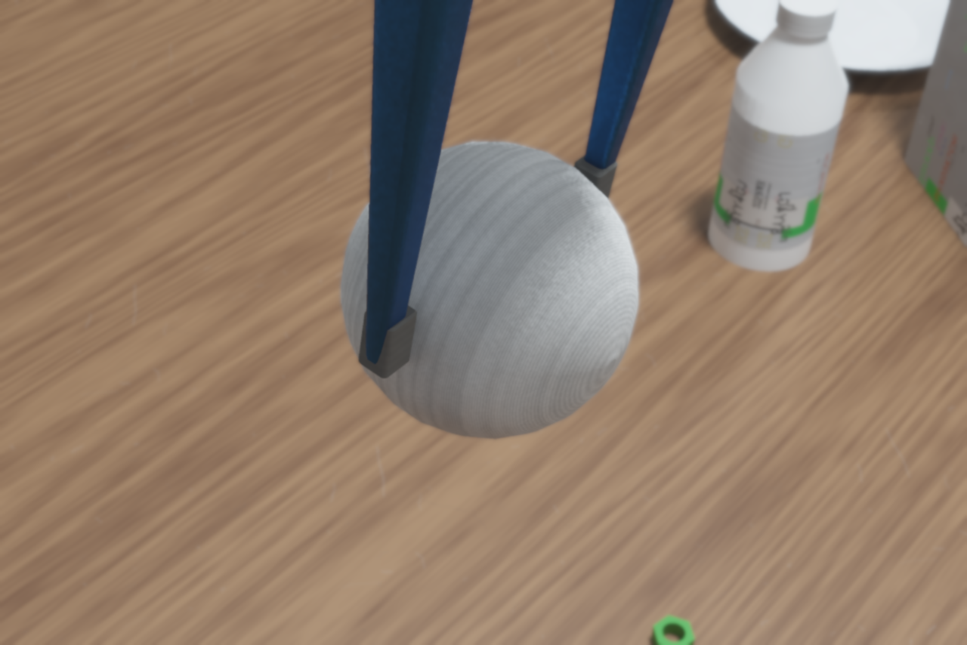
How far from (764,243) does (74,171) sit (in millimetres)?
409

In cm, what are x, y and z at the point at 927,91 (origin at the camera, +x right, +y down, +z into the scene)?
(26.7, -13.9, 87.9)

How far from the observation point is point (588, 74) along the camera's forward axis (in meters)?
0.981

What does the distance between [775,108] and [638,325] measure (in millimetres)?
135

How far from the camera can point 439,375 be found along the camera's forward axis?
0.997 feet

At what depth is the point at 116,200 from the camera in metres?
0.856

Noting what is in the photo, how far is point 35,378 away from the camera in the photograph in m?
0.742

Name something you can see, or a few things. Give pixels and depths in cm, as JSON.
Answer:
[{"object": "ball", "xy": [506, 294], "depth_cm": 29.6}]

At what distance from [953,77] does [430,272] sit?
632 millimetres

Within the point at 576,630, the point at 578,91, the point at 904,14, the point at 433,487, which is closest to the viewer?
the point at 576,630

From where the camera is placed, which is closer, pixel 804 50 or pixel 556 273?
pixel 556 273

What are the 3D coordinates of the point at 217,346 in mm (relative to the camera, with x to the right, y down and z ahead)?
(-139, 12, 765)

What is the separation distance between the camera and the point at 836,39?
102.1 centimetres

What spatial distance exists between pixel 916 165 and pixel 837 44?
15.0 cm

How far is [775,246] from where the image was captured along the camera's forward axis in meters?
0.819

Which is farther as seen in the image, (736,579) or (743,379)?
(743,379)

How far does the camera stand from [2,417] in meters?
0.721

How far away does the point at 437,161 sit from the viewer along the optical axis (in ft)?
0.865
